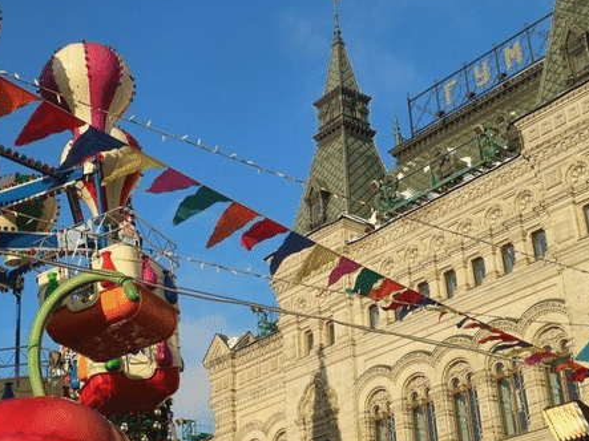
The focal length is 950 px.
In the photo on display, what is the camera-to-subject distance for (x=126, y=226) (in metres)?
14.5

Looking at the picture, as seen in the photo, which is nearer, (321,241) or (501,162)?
(501,162)

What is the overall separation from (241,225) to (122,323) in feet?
9.53

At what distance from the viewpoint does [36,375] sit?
866cm

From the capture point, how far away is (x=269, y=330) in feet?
121

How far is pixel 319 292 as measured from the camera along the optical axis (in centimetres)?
3030

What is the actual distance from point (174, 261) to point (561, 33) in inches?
676

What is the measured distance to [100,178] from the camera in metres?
15.4

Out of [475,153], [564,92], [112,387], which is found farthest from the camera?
[475,153]

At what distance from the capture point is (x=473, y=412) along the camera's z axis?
26.3 m

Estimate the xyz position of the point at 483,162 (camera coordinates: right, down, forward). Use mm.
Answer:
(5506, -1692, 28077)

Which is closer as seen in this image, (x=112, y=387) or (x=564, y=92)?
(x=112, y=387)

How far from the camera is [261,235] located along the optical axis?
49.2ft

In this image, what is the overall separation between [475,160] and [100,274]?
73.5 ft

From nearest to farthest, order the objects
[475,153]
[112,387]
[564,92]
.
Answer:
[112,387]
[564,92]
[475,153]

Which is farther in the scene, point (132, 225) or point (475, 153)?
point (475, 153)

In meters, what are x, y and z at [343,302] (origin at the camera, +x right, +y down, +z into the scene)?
(1.57, 2.63, 30.83)

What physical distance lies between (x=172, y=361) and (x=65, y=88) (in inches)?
191

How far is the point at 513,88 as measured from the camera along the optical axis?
1253 inches

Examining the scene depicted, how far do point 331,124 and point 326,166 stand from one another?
2.01m

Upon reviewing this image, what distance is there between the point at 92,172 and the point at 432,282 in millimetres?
15142

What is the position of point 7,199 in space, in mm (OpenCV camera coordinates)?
(-4549, -325, 14958)

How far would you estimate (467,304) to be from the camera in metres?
26.9
